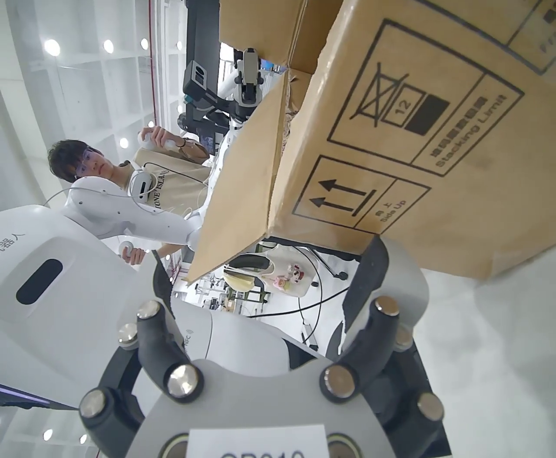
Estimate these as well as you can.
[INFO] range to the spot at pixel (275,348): 420 millimetres.
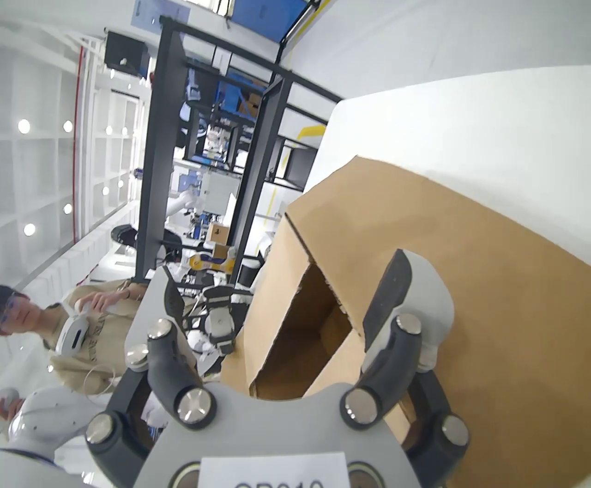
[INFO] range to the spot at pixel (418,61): 1066 millimetres.
